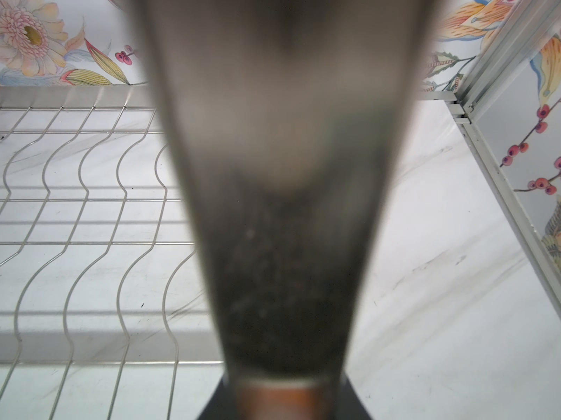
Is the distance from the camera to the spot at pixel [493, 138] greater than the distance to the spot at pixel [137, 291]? yes
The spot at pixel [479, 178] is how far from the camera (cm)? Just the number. 28.7
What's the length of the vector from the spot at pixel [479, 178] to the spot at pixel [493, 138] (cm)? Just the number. 13.3
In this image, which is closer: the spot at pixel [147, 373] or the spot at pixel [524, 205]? spot at pixel [147, 373]
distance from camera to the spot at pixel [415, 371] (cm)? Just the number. 20.3
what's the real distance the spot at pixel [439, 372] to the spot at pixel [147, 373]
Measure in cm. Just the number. 24.3
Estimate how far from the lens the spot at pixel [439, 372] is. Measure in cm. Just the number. 20.2
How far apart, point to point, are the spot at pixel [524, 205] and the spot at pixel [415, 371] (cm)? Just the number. 28.5
